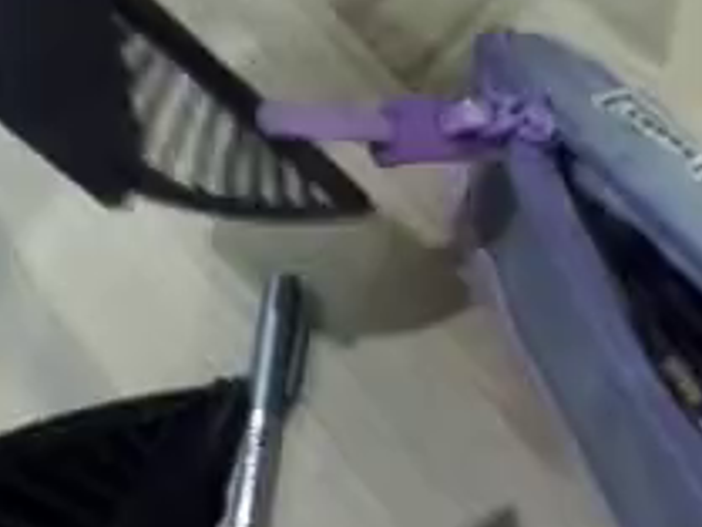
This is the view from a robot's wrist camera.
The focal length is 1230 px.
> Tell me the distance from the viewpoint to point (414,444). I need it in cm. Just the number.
38.7
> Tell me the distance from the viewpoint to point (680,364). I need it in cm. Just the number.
29.1
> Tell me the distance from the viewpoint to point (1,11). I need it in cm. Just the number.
28.0
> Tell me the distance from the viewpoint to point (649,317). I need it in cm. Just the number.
29.7
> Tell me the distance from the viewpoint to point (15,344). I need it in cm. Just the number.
43.9
